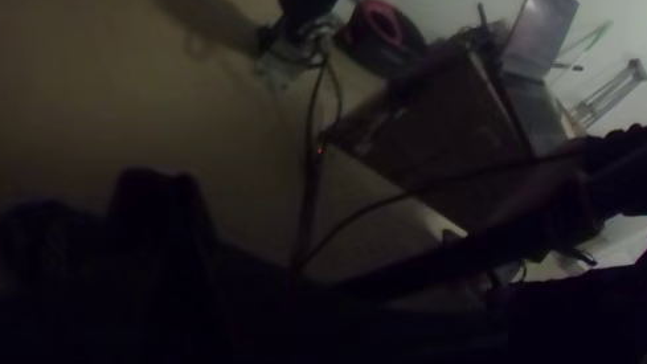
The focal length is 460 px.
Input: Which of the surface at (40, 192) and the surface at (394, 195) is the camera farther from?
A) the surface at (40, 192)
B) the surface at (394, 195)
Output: B) the surface at (394, 195)
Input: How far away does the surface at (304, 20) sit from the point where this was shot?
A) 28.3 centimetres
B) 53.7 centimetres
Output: B) 53.7 centimetres
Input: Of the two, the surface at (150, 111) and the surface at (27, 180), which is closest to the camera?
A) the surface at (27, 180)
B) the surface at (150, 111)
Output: A) the surface at (27, 180)
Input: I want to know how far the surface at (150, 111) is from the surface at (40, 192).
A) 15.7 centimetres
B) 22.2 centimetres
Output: A) 15.7 centimetres
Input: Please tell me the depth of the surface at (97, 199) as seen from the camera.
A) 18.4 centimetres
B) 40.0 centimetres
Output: B) 40.0 centimetres
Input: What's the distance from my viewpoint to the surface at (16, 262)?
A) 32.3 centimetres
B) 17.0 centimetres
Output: A) 32.3 centimetres
